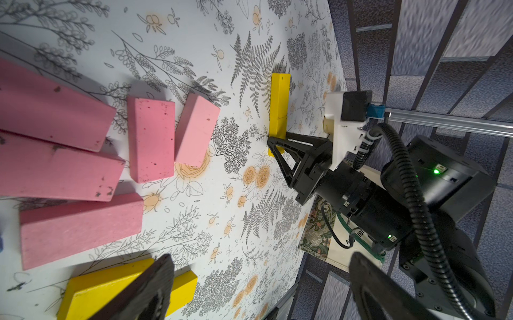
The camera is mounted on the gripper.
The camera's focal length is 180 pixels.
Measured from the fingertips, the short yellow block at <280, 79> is 22.4 centimeters away.
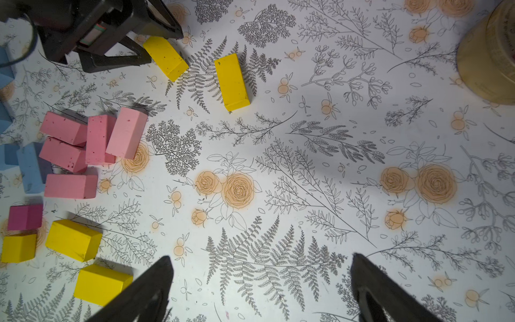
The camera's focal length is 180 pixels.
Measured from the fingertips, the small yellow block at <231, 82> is 19.3 centimeters away.
